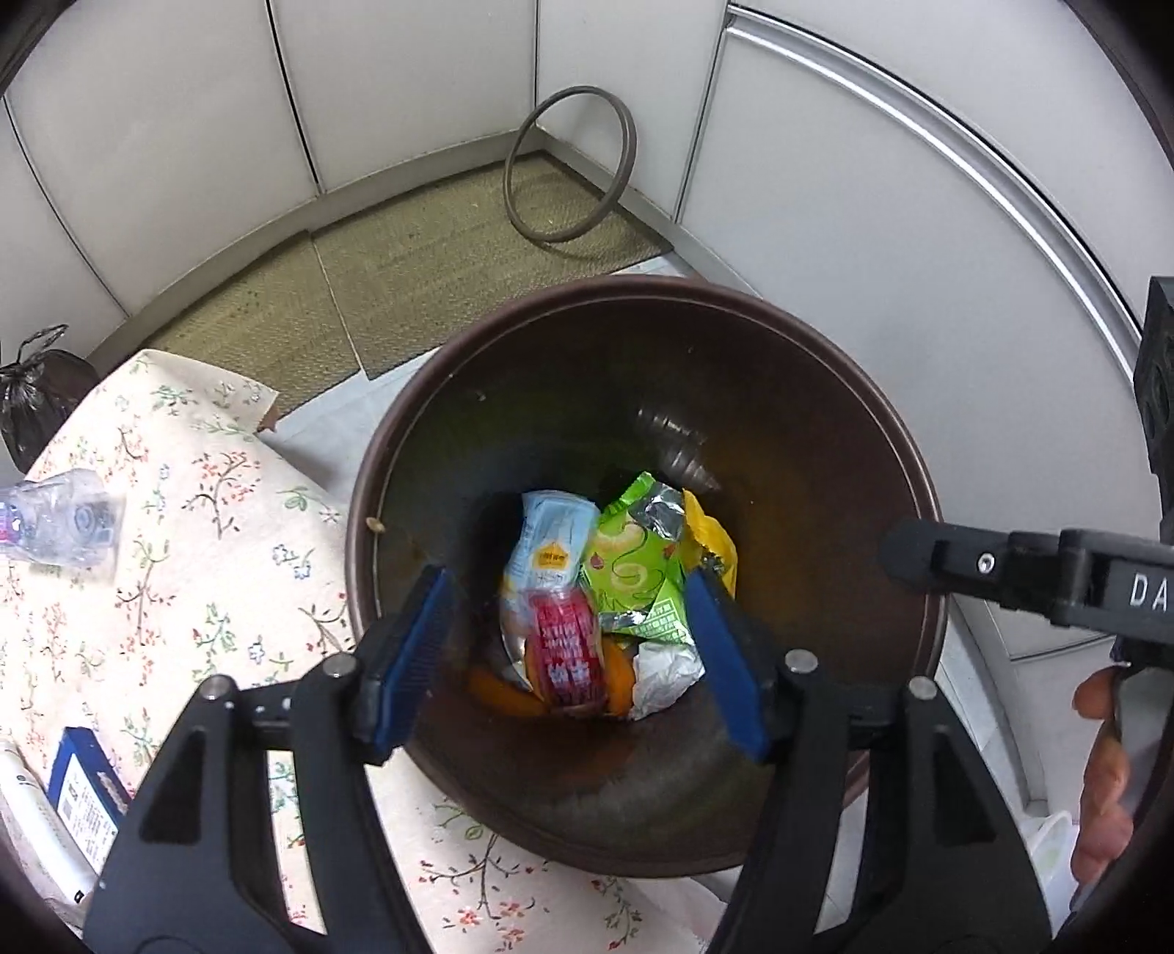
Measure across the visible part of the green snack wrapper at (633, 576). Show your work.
Actual size ≈ 11.7 cm
Opposite edges: (628, 487), (638, 638)
Apparent size = sqrt((638 - 628)^2 + (638 - 487)^2) = 151 px
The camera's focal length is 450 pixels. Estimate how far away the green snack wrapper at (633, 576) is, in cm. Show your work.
Distance from the camera = focal length * actual size / apparent size = 450 * 11.7 / 151 = 34.9 cm
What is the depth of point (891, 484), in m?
0.184
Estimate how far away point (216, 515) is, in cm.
17.3
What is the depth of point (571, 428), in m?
0.284
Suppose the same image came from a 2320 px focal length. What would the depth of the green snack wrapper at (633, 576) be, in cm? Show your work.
Distance from the camera = focal length * actual size / apparent size = 2320 * 11.7 / 151 = 179.8 cm
